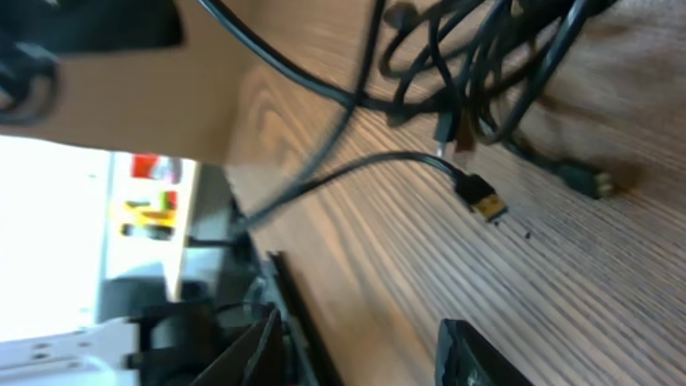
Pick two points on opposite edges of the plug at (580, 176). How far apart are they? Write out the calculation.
Physical size ≈ 2.7 cm
Opposite edges: (558, 167), (612, 191)
Apparent size = √((612 − 558)² + (191 − 167)²) = 59 px
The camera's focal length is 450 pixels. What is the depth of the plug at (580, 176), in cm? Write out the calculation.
Distance from the camera = focal length × physical size ÷ apparent size = 450 × 2.7 ÷ 59 = 20.6 cm
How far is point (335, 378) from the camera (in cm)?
40.6
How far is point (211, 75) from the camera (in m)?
0.824
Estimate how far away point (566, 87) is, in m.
0.223
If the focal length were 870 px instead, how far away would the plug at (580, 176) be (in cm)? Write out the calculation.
Distance from the camera = focal length × physical size ÷ apparent size = 870 × 2.7 ÷ 59 = 39.8 cm
